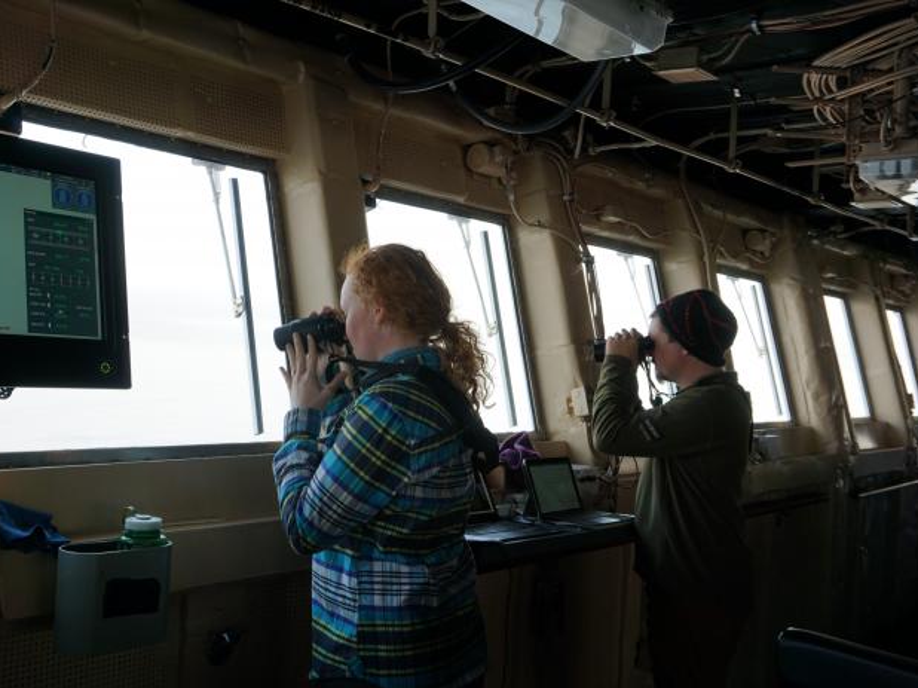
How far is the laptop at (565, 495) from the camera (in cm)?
254.3
